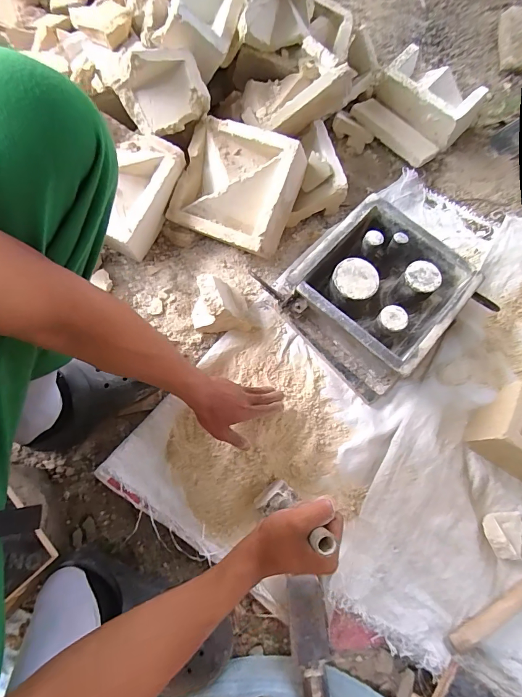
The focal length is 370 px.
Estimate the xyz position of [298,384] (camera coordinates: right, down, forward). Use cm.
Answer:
(6.7, 6.3, 65.2)

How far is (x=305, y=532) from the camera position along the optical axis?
355mm

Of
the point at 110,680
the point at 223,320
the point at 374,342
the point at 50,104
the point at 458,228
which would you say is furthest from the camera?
the point at 458,228

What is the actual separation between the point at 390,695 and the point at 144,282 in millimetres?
752

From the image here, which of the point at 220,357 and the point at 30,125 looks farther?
the point at 220,357

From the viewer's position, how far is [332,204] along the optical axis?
71.7 centimetres

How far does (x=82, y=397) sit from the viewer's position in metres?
0.523

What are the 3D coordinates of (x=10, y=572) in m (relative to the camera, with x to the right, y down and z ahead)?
(-0.302, 0.269, 0.443)

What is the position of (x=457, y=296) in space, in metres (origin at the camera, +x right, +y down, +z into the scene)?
(0.312, -0.082, 0.584)

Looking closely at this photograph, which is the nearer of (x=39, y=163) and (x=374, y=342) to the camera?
(x=39, y=163)

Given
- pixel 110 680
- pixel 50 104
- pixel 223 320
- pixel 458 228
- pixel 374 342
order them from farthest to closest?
pixel 458 228, pixel 223 320, pixel 374 342, pixel 110 680, pixel 50 104

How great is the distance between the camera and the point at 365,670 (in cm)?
53.4

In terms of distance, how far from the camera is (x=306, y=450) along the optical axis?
606 mm

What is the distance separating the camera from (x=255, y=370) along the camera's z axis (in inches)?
25.71

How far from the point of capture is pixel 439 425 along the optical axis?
0.608 m

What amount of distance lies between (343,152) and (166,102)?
406 millimetres

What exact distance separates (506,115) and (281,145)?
61.2 cm

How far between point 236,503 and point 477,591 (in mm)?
386

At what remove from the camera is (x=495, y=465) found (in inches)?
24.25

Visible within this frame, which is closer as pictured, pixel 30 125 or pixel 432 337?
pixel 30 125

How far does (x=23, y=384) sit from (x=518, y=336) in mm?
796

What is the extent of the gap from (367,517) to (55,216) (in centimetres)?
57.9

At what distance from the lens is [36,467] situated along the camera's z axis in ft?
1.903
